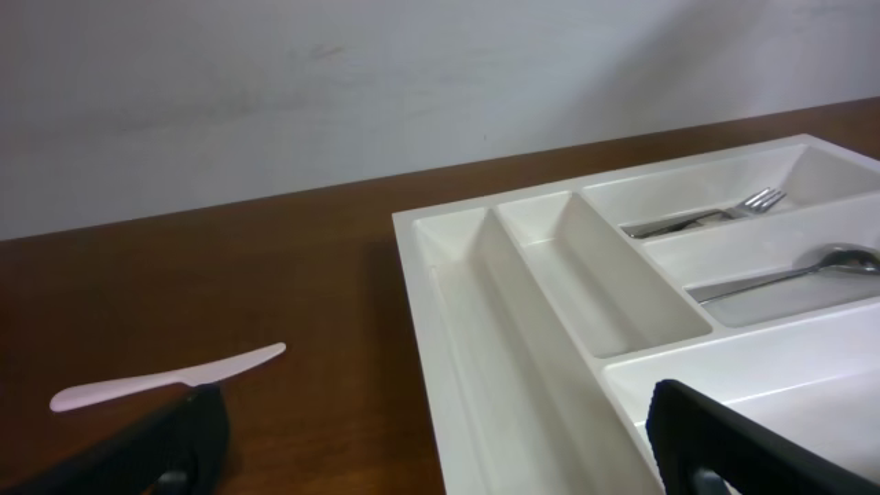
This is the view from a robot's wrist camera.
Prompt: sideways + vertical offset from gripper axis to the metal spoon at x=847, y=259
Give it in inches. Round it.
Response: 13 right; 4 down

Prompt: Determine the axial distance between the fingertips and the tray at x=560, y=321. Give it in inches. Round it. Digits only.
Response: 6

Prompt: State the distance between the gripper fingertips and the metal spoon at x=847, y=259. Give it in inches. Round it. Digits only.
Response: 16

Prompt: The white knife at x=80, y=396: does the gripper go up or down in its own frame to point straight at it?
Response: down

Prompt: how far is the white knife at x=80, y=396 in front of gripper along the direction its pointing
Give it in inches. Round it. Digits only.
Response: 7

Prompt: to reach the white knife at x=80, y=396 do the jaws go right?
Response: Nope

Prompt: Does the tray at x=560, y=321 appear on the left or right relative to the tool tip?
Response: right

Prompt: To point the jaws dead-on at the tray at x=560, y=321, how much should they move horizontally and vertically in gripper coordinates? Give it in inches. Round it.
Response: 3 right; 4 down

